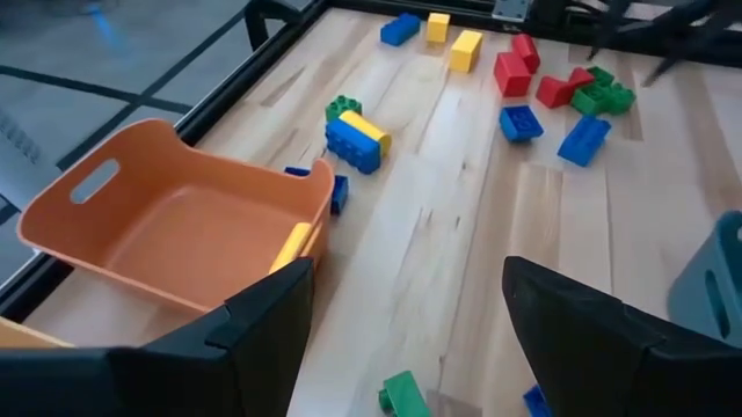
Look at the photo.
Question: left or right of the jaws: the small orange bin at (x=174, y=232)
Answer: left

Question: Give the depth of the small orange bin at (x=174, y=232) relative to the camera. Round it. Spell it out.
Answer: thirty-five centimetres

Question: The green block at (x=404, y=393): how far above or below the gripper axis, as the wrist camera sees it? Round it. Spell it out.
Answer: fourteen centimetres down

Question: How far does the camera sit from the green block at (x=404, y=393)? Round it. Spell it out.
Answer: twenty-four centimetres

